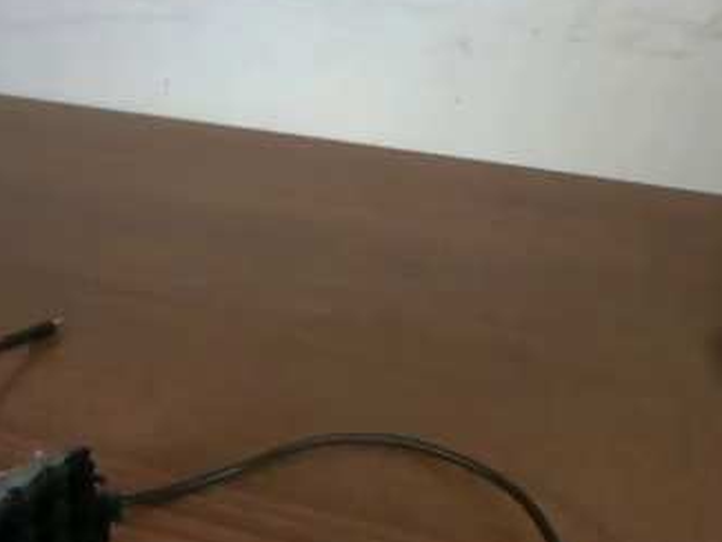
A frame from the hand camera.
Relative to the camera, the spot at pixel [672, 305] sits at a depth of forty-four centimetres.
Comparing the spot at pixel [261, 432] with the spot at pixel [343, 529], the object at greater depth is the spot at pixel [261, 432].
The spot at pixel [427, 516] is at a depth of thirty-one centimetres.
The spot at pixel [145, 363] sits thirty-nine centimetres from the camera.
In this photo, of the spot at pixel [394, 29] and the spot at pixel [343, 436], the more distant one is the spot at pixel [394, 29].
